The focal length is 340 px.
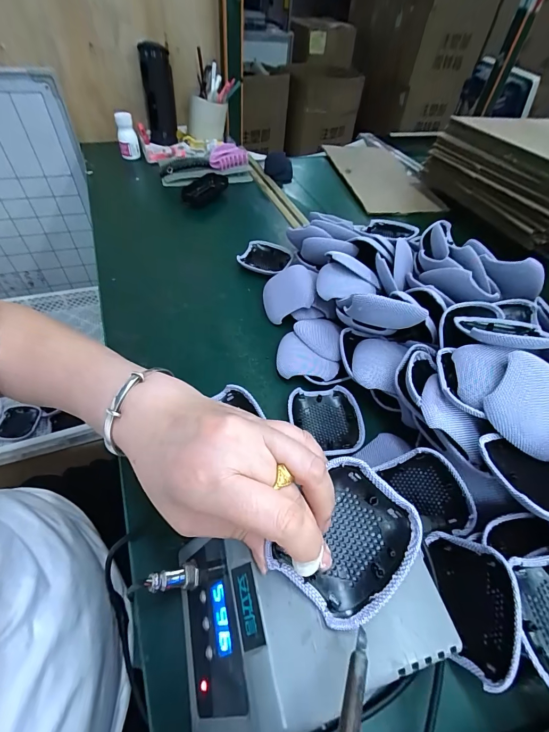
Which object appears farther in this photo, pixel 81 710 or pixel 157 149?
pixel 157 149

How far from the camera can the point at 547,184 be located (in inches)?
23.44

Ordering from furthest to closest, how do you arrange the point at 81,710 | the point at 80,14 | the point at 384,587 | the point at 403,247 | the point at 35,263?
the point at 35,263 → the point at 80,14 → the point at 403,247 → the point at 81,710 → the point at 384,587

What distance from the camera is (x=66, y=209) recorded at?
0.883 meters

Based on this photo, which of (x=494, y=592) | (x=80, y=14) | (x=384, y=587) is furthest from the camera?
(x=80, y=14)

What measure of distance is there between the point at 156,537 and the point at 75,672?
118 millimetres

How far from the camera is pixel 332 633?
0.189m

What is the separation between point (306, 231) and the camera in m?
0.478

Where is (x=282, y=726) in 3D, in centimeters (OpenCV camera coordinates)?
(0.4, 17.5, 16.3)

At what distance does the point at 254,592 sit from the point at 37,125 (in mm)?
976

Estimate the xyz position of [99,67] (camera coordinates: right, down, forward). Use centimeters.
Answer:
(-36.0, -61.6, 69.3)

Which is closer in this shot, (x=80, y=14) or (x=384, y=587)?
(x=384, y=587)

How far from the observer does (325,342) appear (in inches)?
16.38

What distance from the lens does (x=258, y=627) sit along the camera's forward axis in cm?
18.7

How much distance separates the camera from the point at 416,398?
0.967ft

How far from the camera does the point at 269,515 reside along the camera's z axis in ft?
0.503

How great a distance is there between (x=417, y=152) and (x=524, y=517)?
122.8 cm

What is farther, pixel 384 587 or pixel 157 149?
pixel 157 149

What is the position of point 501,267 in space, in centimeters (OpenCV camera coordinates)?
(27.4, -11.9, 40.5)

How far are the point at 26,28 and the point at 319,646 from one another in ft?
3.382

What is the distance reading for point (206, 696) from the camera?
217 millimetres

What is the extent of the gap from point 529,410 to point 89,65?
0.978 metres

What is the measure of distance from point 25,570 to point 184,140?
868mm
